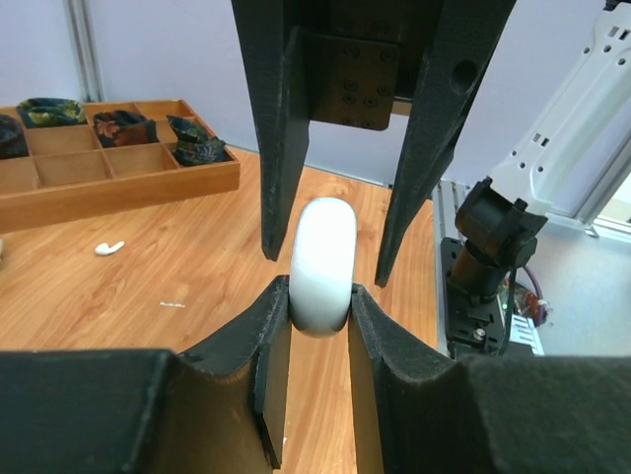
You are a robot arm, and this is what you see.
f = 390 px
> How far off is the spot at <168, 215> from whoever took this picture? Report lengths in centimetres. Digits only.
53.2
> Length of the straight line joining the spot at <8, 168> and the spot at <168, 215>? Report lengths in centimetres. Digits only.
20.0
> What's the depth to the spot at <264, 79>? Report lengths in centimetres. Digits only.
13.5
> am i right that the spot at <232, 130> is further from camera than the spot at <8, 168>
Yes
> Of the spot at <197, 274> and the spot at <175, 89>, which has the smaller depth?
spot at <197, 274>
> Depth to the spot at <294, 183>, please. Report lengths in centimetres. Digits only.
16.6
